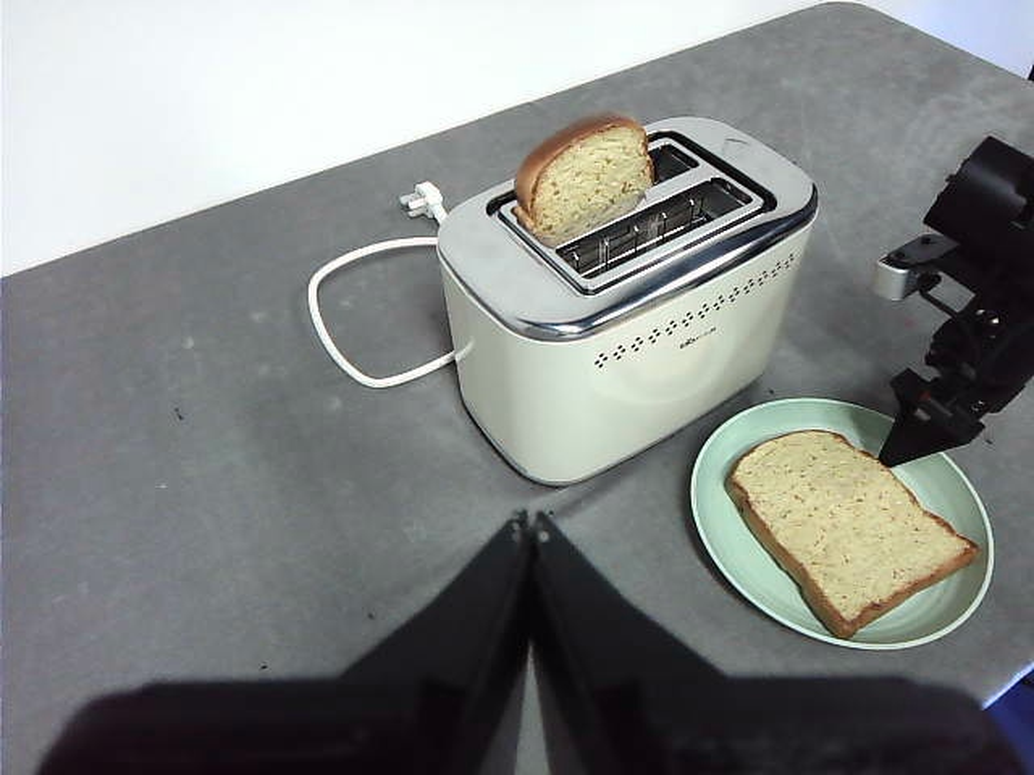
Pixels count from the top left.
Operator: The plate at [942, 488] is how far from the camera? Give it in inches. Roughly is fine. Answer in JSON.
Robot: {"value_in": 21}
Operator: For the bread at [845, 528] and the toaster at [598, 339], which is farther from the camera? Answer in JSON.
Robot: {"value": "bread"}
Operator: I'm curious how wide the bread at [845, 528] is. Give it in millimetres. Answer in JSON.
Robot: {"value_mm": 134}
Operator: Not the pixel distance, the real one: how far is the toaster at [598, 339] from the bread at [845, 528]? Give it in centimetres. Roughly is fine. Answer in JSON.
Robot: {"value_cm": 22}
